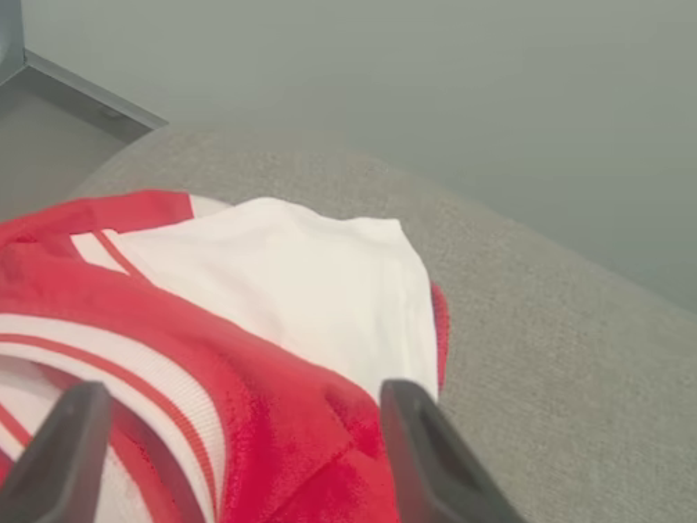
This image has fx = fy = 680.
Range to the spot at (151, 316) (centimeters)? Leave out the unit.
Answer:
17.5
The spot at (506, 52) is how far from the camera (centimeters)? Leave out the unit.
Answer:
54.6
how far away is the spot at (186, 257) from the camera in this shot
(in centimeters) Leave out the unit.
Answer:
21.3
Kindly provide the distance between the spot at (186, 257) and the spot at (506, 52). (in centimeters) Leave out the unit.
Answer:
40.4
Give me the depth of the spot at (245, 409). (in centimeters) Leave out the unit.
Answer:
15.7
